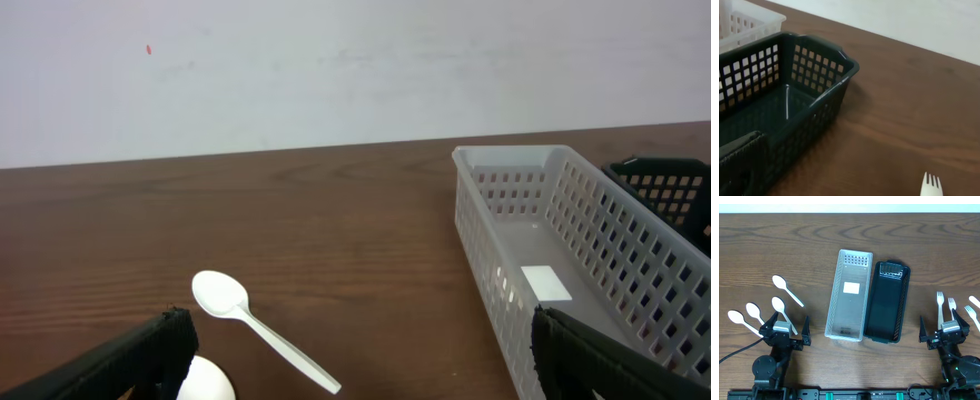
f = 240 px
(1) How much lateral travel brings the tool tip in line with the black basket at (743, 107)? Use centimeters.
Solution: Left: 18.2 cm
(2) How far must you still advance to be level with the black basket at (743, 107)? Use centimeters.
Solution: 18.9 cm
